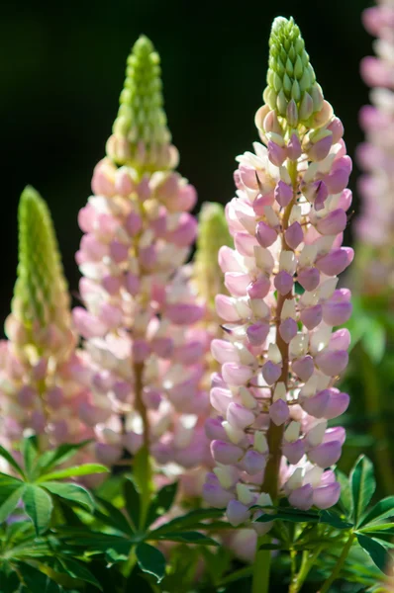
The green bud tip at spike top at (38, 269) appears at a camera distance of 35 inches.
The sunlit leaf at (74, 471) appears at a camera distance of 30 inches.
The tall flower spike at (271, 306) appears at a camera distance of 29 inches.
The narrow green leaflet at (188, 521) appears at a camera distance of 30 inches.
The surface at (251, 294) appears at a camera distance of 28 inches.
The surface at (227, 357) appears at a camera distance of 29 inches.
